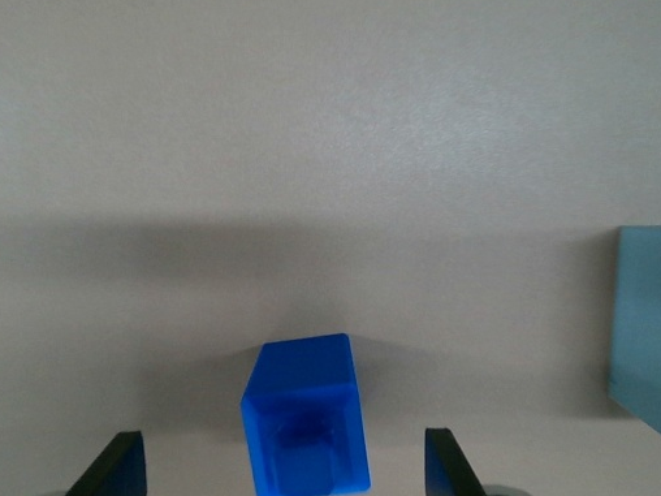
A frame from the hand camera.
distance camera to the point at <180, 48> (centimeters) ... 23.3
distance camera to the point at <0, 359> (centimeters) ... 24.6
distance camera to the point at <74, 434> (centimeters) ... 25.2
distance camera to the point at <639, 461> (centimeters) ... 26.0
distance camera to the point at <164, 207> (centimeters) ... 24.1
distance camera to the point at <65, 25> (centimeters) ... 23.0
